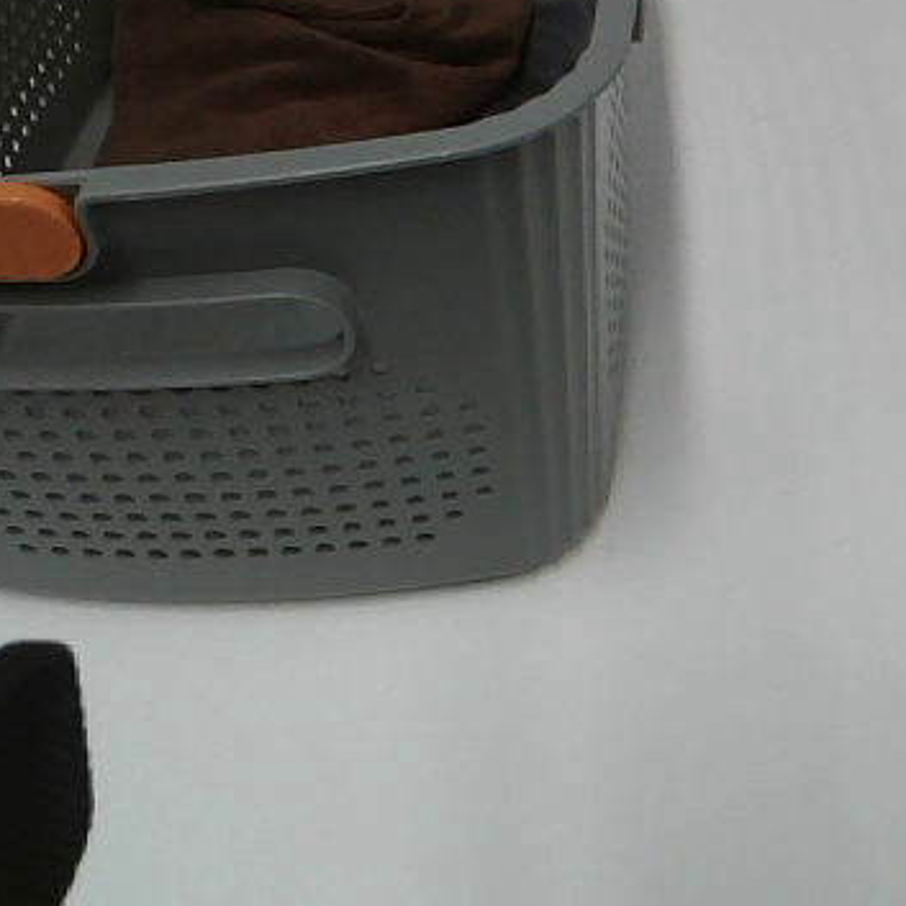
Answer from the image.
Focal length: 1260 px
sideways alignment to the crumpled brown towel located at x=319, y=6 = Left: 0.10 metres.
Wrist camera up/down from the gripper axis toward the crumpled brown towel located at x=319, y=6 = Up.
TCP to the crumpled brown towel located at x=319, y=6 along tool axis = 0.42 metres.
